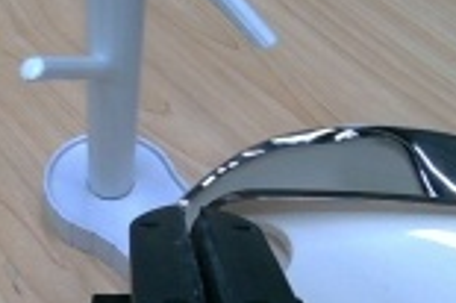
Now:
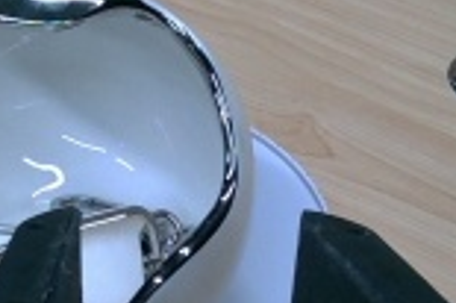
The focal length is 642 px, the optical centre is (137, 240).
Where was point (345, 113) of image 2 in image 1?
out of view
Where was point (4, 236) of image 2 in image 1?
out of view
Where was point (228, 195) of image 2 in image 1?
out of view
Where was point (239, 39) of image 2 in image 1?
out of view
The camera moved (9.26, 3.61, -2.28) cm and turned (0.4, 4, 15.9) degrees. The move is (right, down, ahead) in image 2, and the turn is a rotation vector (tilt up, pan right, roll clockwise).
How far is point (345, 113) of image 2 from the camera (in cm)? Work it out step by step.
Same point in image 1: out of view, so can't triangulate
Depth ~ 30.5 cm
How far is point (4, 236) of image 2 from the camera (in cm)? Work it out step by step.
Same point in image 1: out of view, so can't triangulate
Depth ~ 21.7 cm
